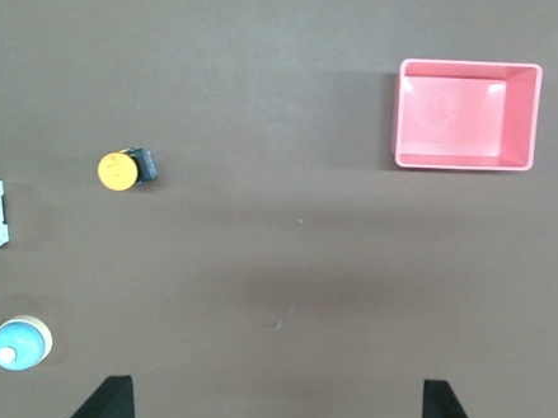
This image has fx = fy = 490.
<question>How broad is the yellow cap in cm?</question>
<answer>4.0cm.</answer>
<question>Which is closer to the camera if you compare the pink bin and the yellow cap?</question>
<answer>The yellow cap.</answer>
